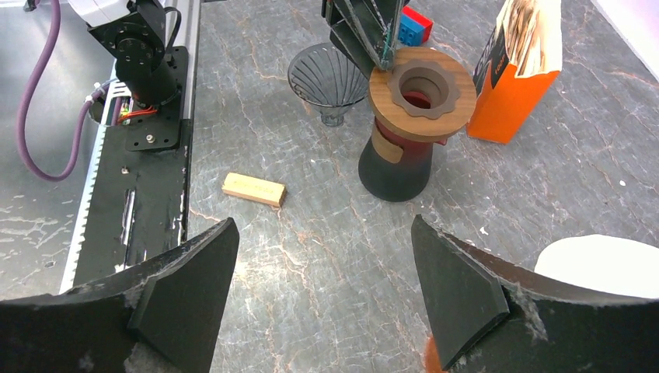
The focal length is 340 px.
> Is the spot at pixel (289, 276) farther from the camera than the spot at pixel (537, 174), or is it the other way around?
The spot at pixel (537, 174)
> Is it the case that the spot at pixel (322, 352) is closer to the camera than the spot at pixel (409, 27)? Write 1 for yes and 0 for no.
1
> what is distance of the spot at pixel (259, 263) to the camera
38.2cm
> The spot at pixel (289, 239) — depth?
39.6cm
